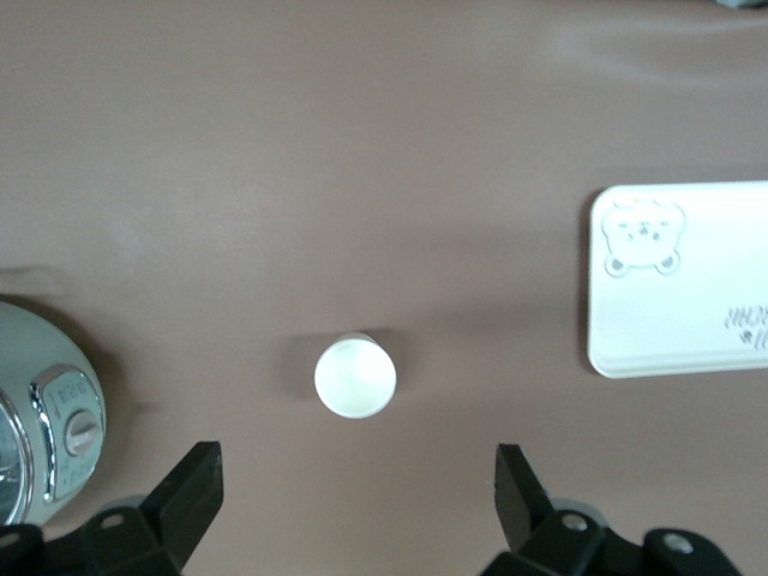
Does the white cup at pixel <355, 377> fit in 10 centimeters of space side to side? Reply YES or NO.
Answer:
YES
